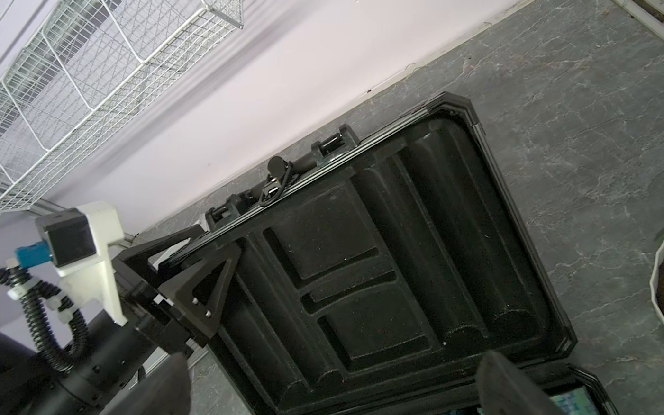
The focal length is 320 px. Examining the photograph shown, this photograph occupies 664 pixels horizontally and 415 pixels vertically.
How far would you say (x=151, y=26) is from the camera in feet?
1.548

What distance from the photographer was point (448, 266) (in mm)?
240

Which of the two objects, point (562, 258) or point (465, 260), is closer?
point (465, 260)

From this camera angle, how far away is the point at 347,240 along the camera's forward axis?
25.1cm

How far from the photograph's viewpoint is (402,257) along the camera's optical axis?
24.6 centimetres

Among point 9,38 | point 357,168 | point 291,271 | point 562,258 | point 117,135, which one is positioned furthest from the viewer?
point 117,135

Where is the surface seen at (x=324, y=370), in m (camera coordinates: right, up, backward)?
(-0.006, -0.139, -0.300)

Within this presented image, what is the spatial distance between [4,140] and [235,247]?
0.657 metres

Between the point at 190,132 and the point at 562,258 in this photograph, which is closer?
the point at 562,258

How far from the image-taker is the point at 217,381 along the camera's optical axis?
0.503m

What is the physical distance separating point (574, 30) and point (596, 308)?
1.120 ft

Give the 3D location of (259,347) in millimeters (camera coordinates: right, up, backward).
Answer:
(-67, -119, -299)

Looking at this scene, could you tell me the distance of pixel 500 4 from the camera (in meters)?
0.491

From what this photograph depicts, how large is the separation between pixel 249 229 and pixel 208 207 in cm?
52.7

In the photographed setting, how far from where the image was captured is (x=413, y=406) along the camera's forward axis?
265 mm

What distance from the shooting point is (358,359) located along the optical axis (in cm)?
29.0

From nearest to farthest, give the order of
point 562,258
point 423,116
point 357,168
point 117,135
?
point 423,116 → point 357,168 → point 562,258 → point 117,135

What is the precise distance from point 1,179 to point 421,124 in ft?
2.862

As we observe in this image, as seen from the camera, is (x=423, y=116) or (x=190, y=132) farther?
(x=190, y=132)

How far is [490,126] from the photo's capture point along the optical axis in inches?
16.72

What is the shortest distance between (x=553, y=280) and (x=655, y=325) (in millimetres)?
74

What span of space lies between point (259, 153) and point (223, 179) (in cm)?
12.2

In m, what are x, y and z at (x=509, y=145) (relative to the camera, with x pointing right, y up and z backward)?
(0.224, 0.074, -0.399)
